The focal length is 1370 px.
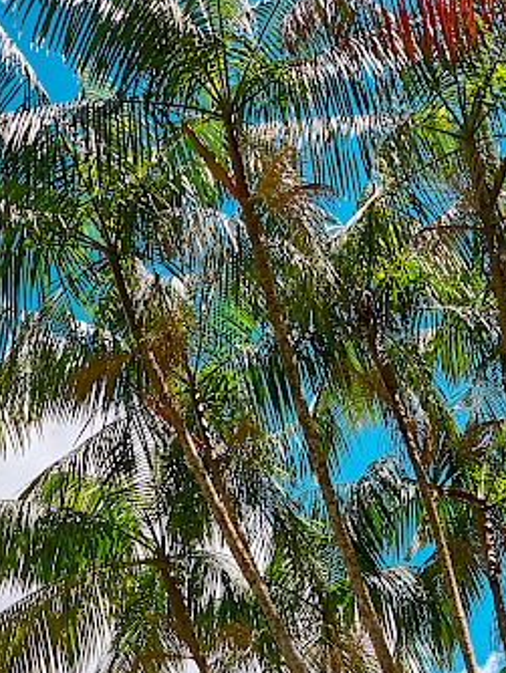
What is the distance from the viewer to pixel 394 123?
8638 mm

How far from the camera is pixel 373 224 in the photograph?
8.58 meters

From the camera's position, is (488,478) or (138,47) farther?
(488,478)

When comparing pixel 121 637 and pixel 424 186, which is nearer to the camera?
pixel 424 186

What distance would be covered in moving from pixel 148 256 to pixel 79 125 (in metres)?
1.04

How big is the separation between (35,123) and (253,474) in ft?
9.81

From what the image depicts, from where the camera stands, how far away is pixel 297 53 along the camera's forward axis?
26.3ft

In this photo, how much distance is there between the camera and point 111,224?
27.7ft

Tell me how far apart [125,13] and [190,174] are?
126cm

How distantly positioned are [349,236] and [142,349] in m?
1.48

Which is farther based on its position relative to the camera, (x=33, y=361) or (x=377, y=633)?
(x=33, y=361)

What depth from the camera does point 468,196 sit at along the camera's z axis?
8.27 meters

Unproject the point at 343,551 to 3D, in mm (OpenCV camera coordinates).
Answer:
(516, 1215, 7715)

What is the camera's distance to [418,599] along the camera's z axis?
396 inches

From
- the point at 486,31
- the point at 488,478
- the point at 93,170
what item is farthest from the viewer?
the point at 488,478

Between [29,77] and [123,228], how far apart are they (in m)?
1.25

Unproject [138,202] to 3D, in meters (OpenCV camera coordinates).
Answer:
(-0.69, -0.80, 8.45)

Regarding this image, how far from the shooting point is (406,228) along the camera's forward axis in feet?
28.5

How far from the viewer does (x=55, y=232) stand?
8487mm

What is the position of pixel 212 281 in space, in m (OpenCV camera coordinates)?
(-0.27, -0.37, 9.41)

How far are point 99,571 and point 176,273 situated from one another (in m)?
2.16

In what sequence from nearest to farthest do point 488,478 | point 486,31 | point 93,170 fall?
point 486,31, point 93,170, point 488,478

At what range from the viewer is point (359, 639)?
1003 cm
